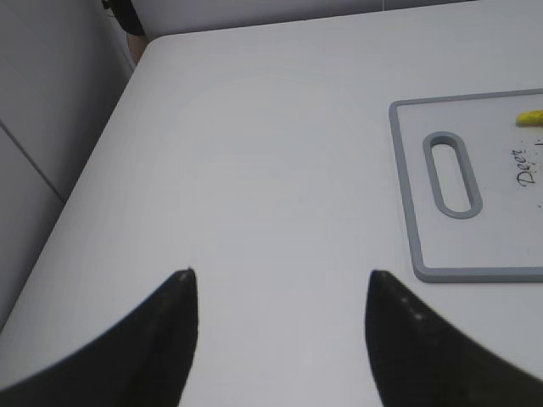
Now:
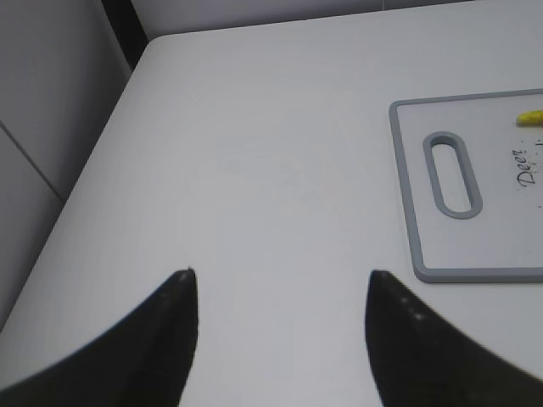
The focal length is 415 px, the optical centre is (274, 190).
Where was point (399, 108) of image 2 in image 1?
[399, 108]
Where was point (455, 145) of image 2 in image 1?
[454, 145]
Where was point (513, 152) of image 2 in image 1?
[513, 152]
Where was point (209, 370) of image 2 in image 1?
[209, 370]
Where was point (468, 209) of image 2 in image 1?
[468, 208]
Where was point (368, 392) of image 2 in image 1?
[367, 392]
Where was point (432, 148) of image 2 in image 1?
[432, 148]
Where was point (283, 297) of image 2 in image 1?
[283, 297]
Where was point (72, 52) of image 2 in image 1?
[73, 53]
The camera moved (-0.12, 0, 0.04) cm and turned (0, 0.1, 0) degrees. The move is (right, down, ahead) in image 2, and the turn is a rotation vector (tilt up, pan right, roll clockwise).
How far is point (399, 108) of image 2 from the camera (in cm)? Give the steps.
Same point in image 1: (399, 108)
Lens distortion: small
Corrected for the turn = (399, 108) rotated by (0, -0.1, 0) degrees = (398, 108)
Disparity in x = 398 − 399 = -1 px, too small to triangulate
Depth by eye ≈ 48.4 cm
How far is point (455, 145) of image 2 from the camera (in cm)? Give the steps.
Same point in image 1: (454, 145)
Lens distortion: small
Corrected for the turn = (454, 145) rotated by (0, -0.1, 0) degrees = (453, 145)
Disparity in x = 453 − 455 = -2 px, too small to triangulate
Depth by eye ≈ 43.6 cm
